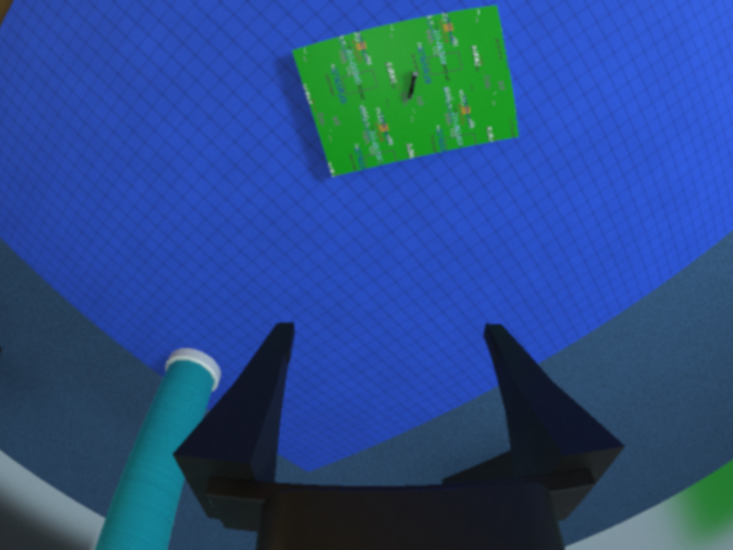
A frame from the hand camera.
pixel (125, 381) distance from viewpoint (inches): 75.5
direct distance the book at (379, 78)–pixel (607, 335) (inches): 71.0
camera depth of pixel (429, 57) (inches): 14.6
